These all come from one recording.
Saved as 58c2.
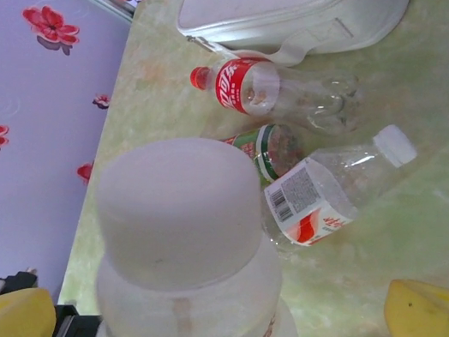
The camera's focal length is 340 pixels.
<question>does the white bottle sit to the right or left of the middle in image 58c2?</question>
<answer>right</answer>
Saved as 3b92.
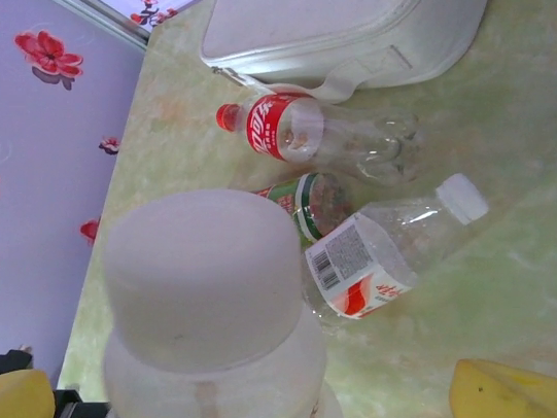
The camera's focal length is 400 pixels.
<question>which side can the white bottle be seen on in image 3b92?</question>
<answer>right</answer>
